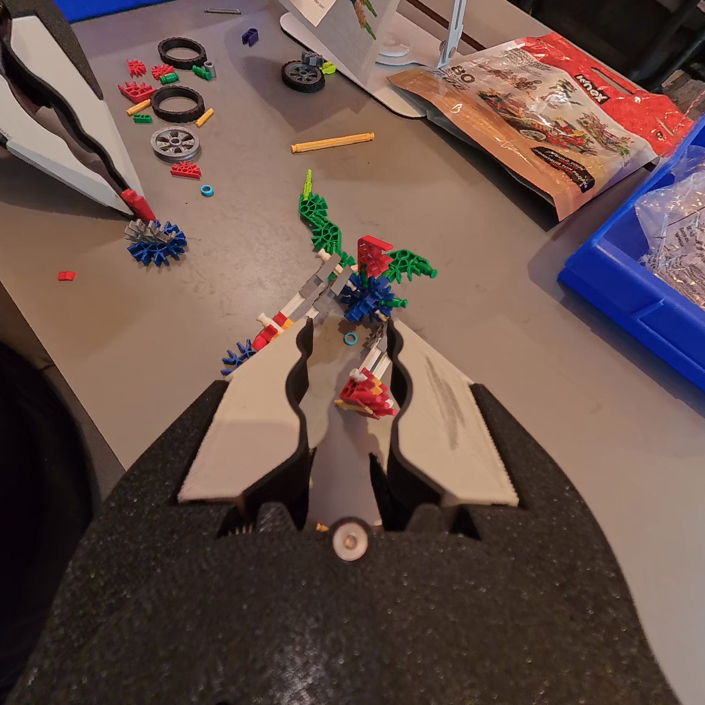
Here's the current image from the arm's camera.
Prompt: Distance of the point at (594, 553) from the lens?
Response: 5.4 cm

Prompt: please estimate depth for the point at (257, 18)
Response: 35.7 cm

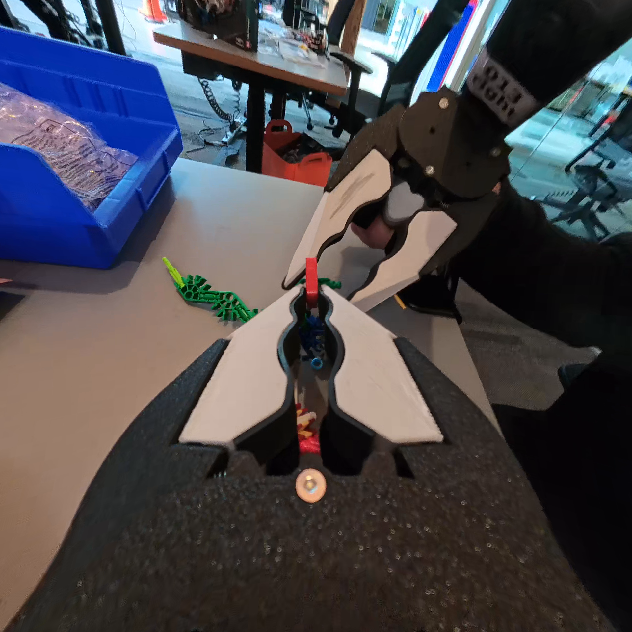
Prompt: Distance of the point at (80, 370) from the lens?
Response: 17.8 cm

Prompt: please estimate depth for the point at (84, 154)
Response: 25.3 cm

